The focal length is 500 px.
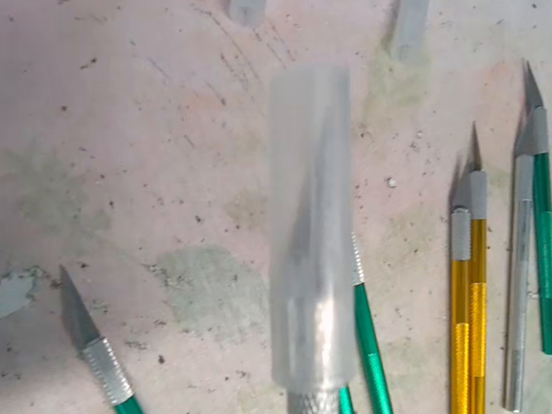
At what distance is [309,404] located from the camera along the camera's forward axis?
0.076m

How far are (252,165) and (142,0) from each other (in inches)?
2.36

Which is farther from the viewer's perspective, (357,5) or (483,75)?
(483,75)

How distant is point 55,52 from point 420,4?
5.69 inches

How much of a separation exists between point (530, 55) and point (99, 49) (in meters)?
0.196

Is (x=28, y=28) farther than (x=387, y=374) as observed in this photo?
No

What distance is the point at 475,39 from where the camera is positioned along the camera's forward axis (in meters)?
0.237

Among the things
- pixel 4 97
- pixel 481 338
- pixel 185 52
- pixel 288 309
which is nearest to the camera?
pixel 288 309

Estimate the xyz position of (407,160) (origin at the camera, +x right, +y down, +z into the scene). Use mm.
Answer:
(56, -17, 215)

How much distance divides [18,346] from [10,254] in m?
0.026

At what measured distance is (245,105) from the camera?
7.50 inches

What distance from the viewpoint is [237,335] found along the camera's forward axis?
179 mm

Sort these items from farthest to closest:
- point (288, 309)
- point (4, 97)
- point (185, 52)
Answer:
point (185, 52) → point (4, 97) → point (288, 309)

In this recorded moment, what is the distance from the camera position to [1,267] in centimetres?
15.6

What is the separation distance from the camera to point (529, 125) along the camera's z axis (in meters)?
0.239

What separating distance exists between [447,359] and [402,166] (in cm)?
8.2

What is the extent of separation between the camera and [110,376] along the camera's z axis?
0.516 ft

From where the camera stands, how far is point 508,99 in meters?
0.241

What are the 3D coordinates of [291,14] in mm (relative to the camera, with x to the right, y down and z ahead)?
(7, -65, 202)

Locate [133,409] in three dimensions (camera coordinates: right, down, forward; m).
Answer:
(-0.045, 0.061, 0.159)

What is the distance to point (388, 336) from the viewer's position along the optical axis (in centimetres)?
20.2

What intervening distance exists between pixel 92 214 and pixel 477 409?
0.570ft

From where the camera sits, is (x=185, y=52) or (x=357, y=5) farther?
(x=357, y=5)
